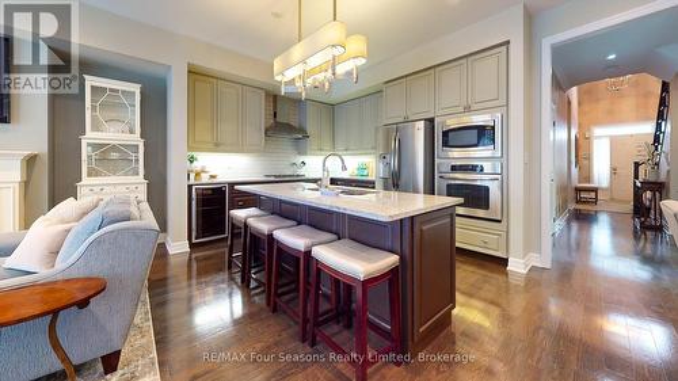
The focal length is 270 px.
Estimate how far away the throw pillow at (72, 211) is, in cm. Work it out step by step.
Opposite edges: (51, 220), (98, 197)
Real size ≈ 36.8 cm
Size in pixels = √((98 − 51)² + (220 − 197)²) = 52 px
Depth = focal length × real size ÷ size in pixels = 270 × 36.8 ÷ 52 = 191.1 cm
